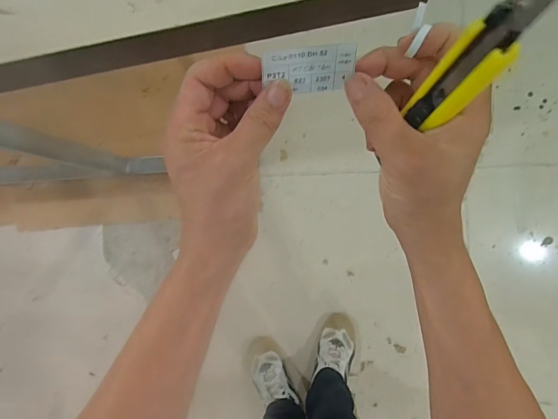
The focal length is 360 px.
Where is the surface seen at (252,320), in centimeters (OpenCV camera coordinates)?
(-8.0, 33.6, 108.7)

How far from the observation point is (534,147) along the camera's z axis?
3.315ft

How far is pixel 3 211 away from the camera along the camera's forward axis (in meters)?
1.137

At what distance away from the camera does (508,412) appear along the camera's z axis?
0.248 meters

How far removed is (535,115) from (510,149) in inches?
4.42

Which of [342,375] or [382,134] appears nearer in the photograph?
[382,134]

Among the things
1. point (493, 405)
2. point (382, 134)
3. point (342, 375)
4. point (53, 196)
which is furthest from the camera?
point (53, 196)

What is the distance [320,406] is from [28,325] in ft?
3.077

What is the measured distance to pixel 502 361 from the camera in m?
0.253

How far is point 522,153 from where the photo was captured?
101.7cm

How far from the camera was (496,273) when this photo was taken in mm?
1026

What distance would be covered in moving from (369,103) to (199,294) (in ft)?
0.544

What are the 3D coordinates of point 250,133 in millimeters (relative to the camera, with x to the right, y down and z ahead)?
(-19, -49, 233)

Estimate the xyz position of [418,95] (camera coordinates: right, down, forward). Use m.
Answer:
(0.087, -0.071, 0.224)

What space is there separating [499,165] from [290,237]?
2.081 feet

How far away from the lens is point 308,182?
3.422 ft

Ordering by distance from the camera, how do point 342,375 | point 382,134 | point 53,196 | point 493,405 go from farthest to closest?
point 53,196
point 342,375
point 493,405
point 382,134

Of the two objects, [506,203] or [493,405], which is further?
[506,203]

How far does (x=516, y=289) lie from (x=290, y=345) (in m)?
0.658

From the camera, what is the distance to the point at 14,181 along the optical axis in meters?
1.105

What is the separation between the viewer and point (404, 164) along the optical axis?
0.225 m

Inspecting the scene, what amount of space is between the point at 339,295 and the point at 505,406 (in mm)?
815

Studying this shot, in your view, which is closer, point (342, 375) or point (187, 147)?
point (187, 147)
